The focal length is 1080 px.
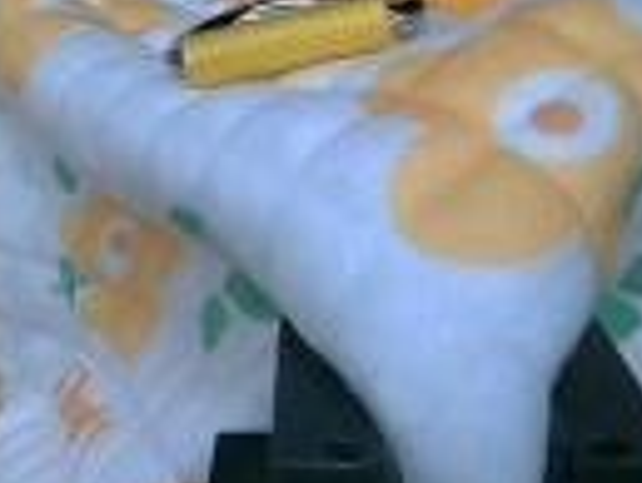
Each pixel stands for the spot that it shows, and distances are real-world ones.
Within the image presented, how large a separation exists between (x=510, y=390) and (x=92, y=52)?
6.4 centimetres

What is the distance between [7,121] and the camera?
14.6 cm

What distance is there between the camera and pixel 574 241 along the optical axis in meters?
0.088

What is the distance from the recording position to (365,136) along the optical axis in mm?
93

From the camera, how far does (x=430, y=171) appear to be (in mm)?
90

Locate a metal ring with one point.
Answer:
(301,32)

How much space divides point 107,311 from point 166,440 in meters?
0.024

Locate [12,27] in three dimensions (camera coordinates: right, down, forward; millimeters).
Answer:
(-37, -26, 133)

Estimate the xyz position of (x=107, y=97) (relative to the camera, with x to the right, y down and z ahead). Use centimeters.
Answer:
(-2.2, -1.5, 11.3)

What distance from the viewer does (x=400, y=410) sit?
3.25 inches

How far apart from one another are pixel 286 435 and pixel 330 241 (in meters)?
0.017

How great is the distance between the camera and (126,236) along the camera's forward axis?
0.133m

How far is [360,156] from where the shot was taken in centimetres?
9.2

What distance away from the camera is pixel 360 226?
0.088 metres

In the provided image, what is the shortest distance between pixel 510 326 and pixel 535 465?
0.011m
